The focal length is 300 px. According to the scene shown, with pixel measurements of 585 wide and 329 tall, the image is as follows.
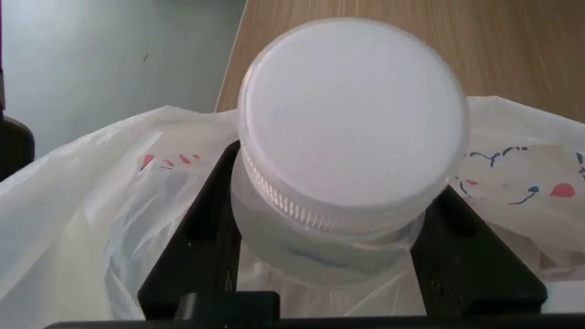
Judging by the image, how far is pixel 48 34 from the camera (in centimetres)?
126.8

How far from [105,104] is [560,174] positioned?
4.262ft

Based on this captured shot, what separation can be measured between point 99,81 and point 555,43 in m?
1.350

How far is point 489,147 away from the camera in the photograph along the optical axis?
17.8 centimetres

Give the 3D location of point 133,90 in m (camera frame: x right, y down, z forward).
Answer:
(-0.612, -0.277, 1.148)

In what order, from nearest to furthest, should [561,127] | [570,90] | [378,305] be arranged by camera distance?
[561,127] < [378,305] < [570,90]

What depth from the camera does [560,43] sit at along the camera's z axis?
13.36 inches

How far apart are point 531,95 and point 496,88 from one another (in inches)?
1.35

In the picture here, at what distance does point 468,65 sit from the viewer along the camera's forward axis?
1.053 ft

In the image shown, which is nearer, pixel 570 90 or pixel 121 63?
pixel 570 90

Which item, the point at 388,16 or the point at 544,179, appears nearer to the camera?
the point at 544,179

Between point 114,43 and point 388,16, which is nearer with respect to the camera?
point 388,16

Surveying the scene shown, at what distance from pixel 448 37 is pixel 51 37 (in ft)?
5.128

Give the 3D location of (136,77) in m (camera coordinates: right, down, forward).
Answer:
(-0.616, -0.338, 1.175)

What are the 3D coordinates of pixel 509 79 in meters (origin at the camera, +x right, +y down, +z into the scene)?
(0.228, -0.087, 0.313)

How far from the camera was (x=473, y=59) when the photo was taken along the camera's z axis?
0.324 metres

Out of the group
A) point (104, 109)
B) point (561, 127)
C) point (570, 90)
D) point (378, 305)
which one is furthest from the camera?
point (104, 109)

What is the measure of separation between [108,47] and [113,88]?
8.59 inches

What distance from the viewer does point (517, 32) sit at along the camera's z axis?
34.6cm

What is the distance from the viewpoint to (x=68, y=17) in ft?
4.302

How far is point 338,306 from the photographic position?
221 mm

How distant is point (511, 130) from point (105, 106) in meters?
1.270

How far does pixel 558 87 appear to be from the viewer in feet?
1.017
